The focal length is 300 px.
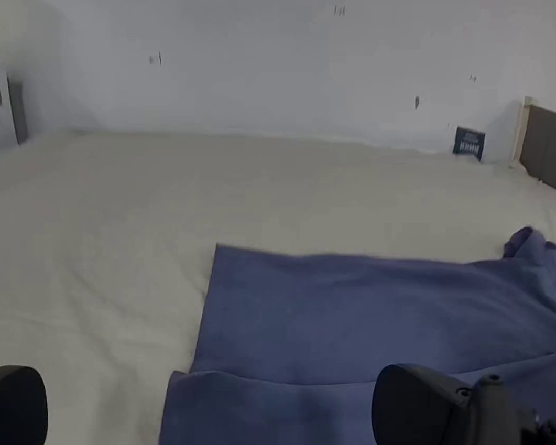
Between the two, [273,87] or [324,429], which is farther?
[273,87]

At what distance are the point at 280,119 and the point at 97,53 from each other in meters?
0.747

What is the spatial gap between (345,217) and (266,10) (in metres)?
0.852

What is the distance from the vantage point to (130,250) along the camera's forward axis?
1.001 ft

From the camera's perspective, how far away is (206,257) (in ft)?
1.022

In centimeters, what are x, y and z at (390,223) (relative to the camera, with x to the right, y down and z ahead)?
(17.3, 0.1, 43.9)

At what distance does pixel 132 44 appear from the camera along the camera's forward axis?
865 millimetres

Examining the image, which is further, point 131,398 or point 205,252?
point 205,252

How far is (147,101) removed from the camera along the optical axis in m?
0.970

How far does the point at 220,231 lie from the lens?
0.364m

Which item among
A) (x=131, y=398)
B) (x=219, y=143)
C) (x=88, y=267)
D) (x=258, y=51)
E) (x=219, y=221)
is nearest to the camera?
(x=131, y=398)

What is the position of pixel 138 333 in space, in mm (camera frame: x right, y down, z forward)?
(-108, 90, 207)

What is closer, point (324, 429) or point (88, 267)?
point (324, 429)

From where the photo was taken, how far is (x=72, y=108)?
934 millimetres

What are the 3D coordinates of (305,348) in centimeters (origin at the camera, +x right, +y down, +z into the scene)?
(2.5, 9.8, 22.2)

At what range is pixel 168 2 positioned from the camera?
2.671 ft

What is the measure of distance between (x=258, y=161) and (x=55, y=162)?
1.657 feet

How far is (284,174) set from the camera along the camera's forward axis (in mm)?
593

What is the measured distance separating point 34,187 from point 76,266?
321 millimetres

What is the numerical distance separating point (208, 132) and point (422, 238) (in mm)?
866

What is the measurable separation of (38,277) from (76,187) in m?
0.272

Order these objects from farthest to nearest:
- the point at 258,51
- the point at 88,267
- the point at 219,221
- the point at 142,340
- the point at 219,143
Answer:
the point at 258,51 → the point at 219,143 → the point at 219,221 → the point at 88,267 → the point at 142,340

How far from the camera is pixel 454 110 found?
1078 millimetres
